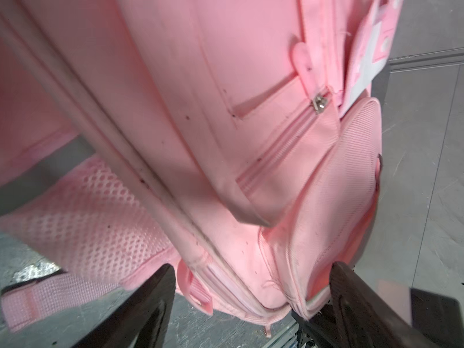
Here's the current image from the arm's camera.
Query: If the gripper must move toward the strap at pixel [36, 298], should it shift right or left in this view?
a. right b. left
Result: b
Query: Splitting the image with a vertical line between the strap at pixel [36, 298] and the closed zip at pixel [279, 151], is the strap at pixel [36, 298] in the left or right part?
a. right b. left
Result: b
